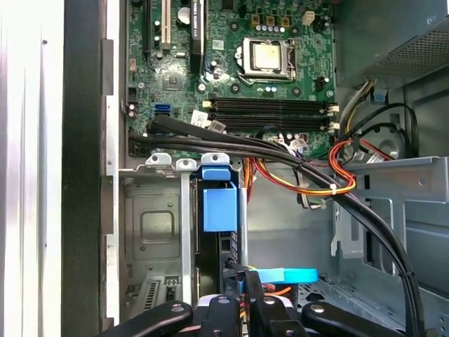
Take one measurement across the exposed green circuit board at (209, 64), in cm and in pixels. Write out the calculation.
Real size ~ 24.2 cm
Edges: (129, 67), (332, 60)
Apparent size = sqrt((332 - 129)**2 + (67 - 60)**2) = 203 px
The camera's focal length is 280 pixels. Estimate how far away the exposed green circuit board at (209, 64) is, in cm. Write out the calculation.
Depth = focal length * real size / apparent size = 280 * 24.2 / 203 = 33.4 cm
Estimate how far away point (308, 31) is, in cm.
34.0
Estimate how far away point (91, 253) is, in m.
0.14
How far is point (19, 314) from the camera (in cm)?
29.1
